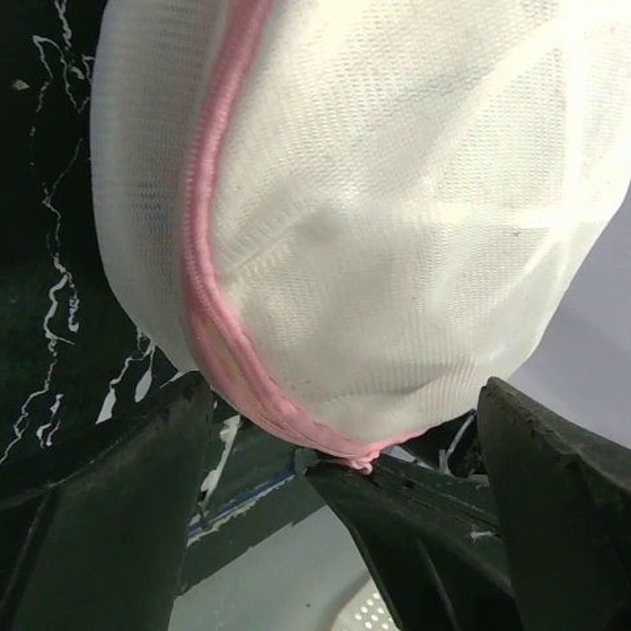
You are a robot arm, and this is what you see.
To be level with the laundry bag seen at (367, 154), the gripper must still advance 19 mm.
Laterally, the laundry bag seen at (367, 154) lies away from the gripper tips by 6 mm right.
